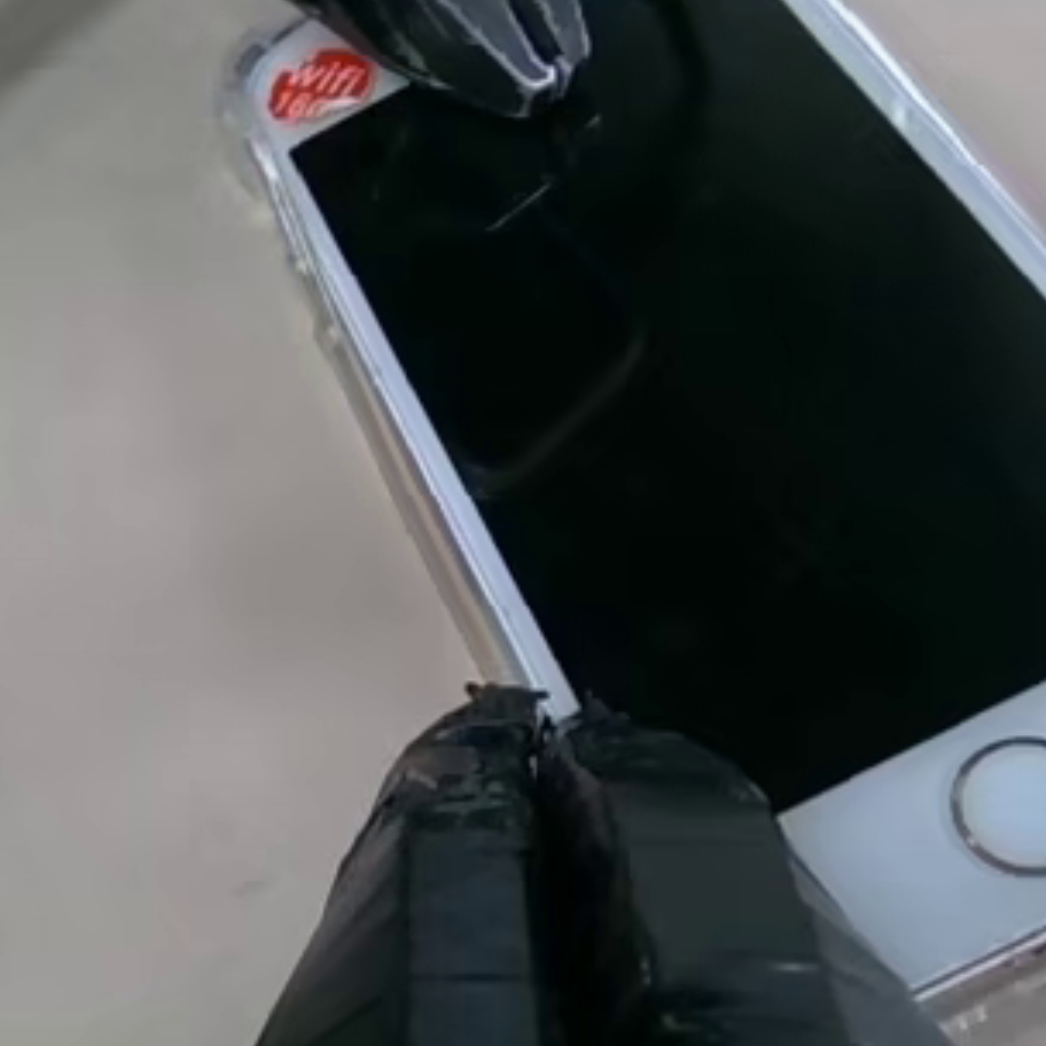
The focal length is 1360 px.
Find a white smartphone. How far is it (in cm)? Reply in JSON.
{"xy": [772, 452], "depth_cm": 11.9}
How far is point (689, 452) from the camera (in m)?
0.121
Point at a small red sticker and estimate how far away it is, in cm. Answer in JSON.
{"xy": [335, 77], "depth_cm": 14.9}
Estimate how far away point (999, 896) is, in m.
0.101
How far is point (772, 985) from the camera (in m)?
0.065
